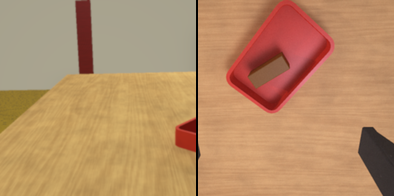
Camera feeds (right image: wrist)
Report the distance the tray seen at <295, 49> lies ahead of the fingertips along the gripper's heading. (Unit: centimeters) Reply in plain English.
Only counting the approach direction, the tray seen at <295, 49> is forward of the fingertip plane by 25.7 cm.

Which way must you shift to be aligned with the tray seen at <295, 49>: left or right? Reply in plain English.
With respect to the fingers, the tray seen at <295, 49> is located on the right.

